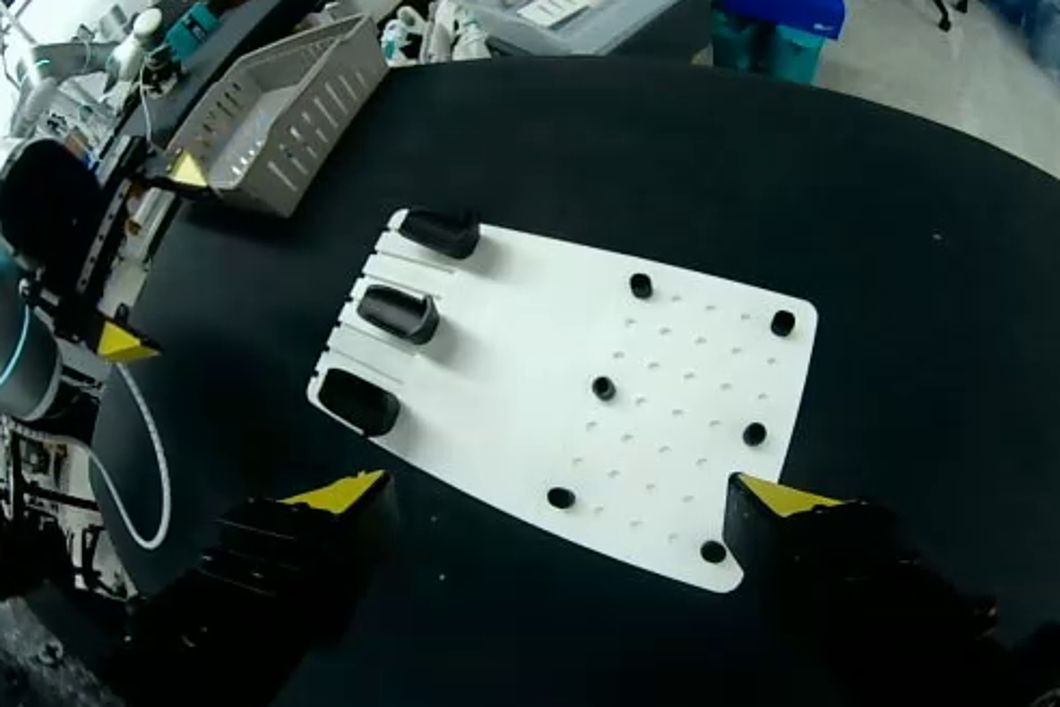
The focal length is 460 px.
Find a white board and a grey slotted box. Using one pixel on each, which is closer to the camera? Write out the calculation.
White board: at (500, 419), depth ≈ 24.4 cm
Grey slotted box: at (257, 164), depth ≈ 32.8 cm
Depths: 24.4 < 32.8
Closer: white board
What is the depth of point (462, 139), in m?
0.357
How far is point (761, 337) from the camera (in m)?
0.223
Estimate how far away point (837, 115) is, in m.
0.275
